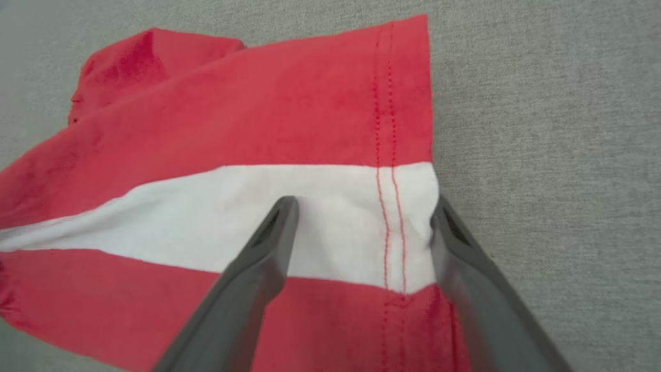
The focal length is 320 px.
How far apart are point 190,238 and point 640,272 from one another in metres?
0.185

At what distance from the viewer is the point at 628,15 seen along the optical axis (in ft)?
0.421

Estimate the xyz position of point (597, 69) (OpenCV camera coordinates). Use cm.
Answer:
(11.7, -5.1, 12.8)

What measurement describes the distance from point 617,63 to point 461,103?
0.068 metres

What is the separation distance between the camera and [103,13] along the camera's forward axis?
0.880 ft

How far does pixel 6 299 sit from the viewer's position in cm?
20.7

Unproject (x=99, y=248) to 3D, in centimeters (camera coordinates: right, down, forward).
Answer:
(-12.6, 3.4, 17.6)

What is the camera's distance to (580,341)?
0.372ft

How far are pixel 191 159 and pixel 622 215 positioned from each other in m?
0.180

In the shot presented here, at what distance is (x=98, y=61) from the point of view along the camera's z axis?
0.194m

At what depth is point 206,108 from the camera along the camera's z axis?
14.8 cm

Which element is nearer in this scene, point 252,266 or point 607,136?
point 252,266

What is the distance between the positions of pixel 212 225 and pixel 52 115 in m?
0.216

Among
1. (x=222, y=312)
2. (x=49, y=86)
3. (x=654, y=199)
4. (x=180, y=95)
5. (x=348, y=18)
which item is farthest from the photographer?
(x=49, y=86)

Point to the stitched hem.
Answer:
[390,205]

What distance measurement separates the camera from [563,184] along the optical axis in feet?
0.405

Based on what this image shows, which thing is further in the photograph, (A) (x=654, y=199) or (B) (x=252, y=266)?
(A) (x=654, y=199)

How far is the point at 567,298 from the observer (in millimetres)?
117
